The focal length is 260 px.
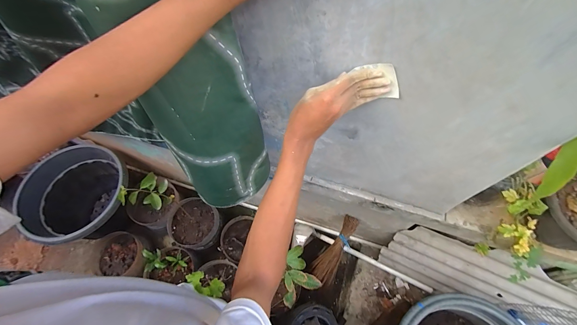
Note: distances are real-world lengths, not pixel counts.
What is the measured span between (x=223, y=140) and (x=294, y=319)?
31.50 inches

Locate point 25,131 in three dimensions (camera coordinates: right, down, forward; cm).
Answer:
(-26.4, -3.1, 26.1)

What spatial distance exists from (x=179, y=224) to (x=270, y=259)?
111.5 centimetres

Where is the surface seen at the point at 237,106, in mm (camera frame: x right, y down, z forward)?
(-98, -108, 498)

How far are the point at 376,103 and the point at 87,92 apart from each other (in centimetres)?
41.7

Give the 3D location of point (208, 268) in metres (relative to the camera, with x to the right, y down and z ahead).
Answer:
(-0.384, 0.508, 1.252)

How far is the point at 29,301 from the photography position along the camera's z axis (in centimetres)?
21.9

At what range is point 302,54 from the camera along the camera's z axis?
427 mm

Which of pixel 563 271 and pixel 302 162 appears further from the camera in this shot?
pixel 563 271

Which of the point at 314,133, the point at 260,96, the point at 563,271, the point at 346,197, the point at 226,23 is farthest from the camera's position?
the point at 563,271

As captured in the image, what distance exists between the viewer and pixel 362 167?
0.68 meters

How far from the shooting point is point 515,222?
0.65 m

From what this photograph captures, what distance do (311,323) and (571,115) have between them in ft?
3.20

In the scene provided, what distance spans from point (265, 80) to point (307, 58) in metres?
0.12

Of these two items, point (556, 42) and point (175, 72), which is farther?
point (175, 72)

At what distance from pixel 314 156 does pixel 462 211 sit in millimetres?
467

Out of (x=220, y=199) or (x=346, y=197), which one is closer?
(x=220, y=199)

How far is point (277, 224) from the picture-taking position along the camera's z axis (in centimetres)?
41.2

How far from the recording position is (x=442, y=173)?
0.58m

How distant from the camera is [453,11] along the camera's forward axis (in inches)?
11.64

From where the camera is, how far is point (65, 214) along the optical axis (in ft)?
5.15

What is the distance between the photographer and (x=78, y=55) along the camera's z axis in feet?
0.95

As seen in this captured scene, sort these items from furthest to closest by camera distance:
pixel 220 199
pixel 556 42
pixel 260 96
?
1. pixel 220 199
2. pixel 260 96
3. pixel 556 42
